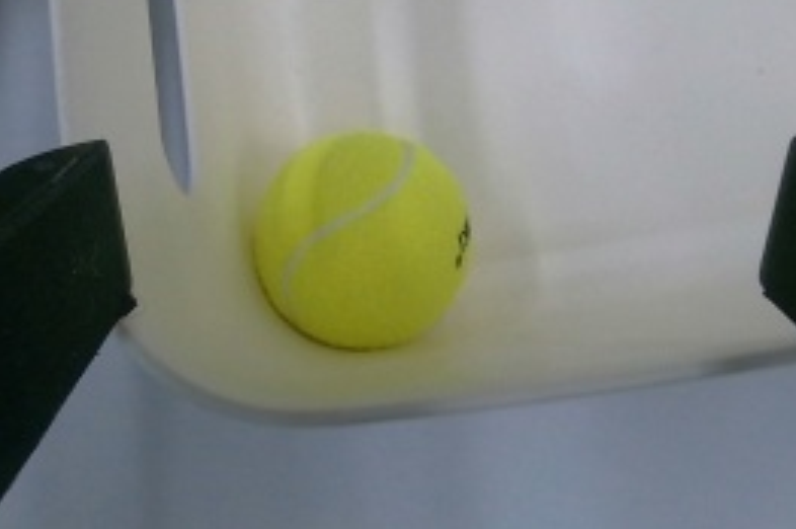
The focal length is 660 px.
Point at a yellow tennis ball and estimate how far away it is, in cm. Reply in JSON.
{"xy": [363, 238], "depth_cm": 18.2}
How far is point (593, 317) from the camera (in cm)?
22.2
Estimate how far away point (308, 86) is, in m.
0.247
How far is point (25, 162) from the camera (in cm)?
8.3
